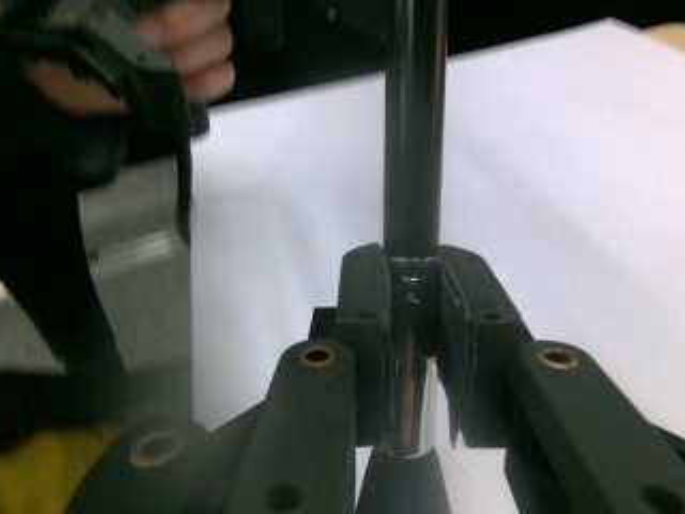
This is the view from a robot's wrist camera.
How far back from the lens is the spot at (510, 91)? approx. 443 mm
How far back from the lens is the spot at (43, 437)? approx. 341 mm
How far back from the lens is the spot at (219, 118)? approx. 487 mm
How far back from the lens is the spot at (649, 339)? approx. 243 mm
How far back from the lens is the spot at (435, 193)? approx. 83 mm
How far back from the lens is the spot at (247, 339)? approx. 285 mm
